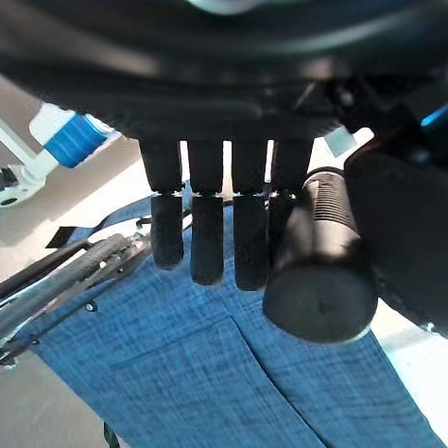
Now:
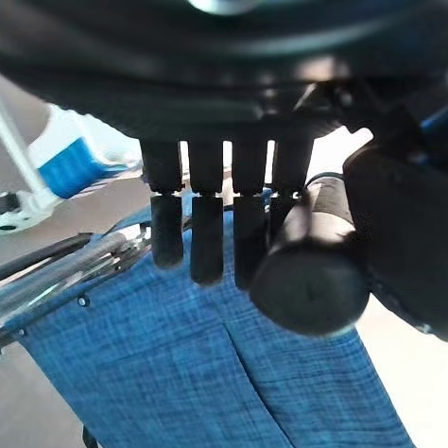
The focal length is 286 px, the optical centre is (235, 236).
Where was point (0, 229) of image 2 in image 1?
[3, 203]
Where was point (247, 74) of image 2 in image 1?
on the gripper
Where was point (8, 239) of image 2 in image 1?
[12, 210]
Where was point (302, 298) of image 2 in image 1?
on the gripper
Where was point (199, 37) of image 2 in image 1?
on the gripper
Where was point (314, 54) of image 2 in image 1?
on the gripper
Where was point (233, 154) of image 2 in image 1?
on the gripper
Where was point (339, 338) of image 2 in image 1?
hidden
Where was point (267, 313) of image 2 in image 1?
on the gripper
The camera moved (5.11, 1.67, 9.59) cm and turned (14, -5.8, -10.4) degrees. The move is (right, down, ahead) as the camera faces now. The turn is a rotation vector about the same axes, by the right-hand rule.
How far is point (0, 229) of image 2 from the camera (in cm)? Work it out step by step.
Match in image 1: (3, 203)
Lens distortion: small
With the camera's turn undone = (3, 203) rotated by (-14, 5.8, 10.4) degrees = (53, 237)
Shift in x = 53 − 0 = 53 px
Pixels from centre = 53 − 235 = -182 px
Depth = (focal length × move right − pixels from centre × move ahead) / shift = (286 × 5.11 − (-182) × 9.59) / 53 = (1461.46 − (-1745.38)) / 53 = 3206.84 / 53 = 60.5 cm
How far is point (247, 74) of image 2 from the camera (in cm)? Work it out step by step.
Match in image 1: it moves with the camera, so can't triangulate
Estimated depth ≈ 5.0 cm
